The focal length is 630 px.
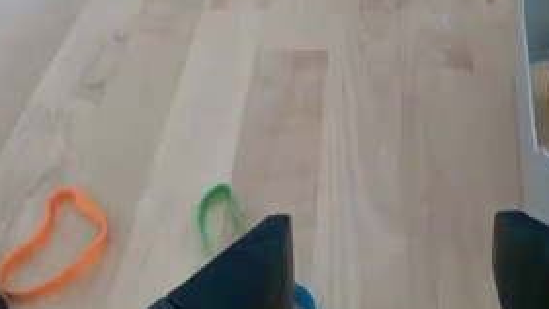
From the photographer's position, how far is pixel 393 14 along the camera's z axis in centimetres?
42.9

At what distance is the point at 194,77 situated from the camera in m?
0.41

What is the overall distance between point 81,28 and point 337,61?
0.616ft

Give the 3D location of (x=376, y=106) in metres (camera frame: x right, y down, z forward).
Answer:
(0.061, -0.028, 0.369)

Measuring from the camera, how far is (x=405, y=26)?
0.42 metres

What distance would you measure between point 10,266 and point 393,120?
0.21 metres

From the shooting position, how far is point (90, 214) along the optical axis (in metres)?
0.34

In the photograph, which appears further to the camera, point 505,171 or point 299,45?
point 299,45

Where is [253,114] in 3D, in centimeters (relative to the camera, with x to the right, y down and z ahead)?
(-1.2, -2.4, 37.6)

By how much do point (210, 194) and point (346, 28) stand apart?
0.16 m

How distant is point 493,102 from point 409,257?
11.9cm

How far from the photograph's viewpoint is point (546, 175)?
9.25 inches

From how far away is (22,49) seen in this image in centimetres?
44.8

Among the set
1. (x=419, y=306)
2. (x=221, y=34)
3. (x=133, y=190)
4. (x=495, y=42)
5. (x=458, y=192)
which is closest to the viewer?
(x=419, y=306)

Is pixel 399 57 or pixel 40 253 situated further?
pixel 399 57

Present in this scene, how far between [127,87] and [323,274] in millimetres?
187

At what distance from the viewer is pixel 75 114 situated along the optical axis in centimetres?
39.4

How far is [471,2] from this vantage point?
1.406 ft

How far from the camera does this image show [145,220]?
33.2 cm

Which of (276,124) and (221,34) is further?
(221,34)

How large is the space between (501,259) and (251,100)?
0.957 feet

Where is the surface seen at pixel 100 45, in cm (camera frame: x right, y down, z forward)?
(-11.7, -7.4, 44.0)

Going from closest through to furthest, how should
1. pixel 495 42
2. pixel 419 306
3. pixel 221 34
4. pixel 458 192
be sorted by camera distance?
pixel 419 306 → pixel 458 192 → pixel 495 42 → pixel 221 34
